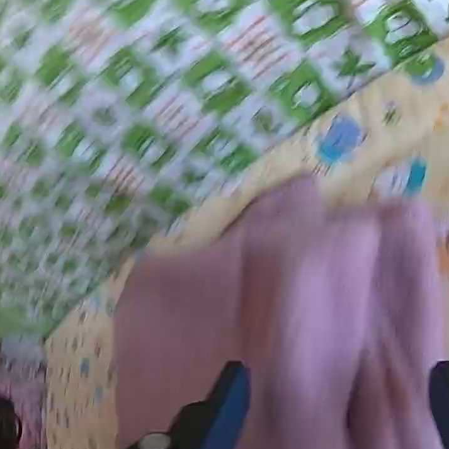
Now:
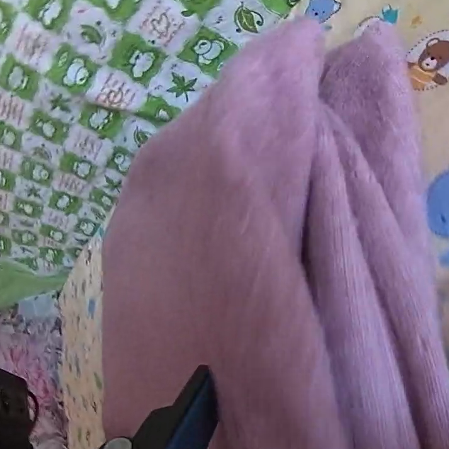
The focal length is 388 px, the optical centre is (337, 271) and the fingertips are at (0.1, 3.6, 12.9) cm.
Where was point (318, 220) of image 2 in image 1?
[362, 399]
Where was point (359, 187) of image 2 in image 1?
[395, 375]
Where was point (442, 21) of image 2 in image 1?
out of view
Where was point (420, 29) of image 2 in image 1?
out of view
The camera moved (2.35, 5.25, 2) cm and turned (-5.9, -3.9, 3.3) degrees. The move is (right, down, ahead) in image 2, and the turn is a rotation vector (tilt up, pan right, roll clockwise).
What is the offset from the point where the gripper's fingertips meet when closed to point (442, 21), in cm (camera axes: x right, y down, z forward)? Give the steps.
Match in image 1: out of view, so can't triangulate
Depth ≈ 13.2 cm
Right of the camera ≈ 4.4 cm
Down from the camera ≈ -10.3 cm
From the fingertips = (right, down, depth) − fingertips = (4.4, -10.3, 13.2) − (0.1, 3.6, 12.9) = (4.3, -13.9, 0.3) cm
Would the fingertips close on that exact spot? no
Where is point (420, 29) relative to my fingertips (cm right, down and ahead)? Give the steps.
Match in image 1: out of view, so can't triangulate
Depth ≈ 14.1 cm
Right of the camera ≈ 3.6 cm
Down from the camera ≈ -10.4 cm
From the fingertips = (right, down, depth) − fingertips = (3.6, -10.4, 14.1) − (0.1, 3.6, 12.9) = (3.5, -14.0, 1.2) cm
Would the fingertips close on that exact spot? no
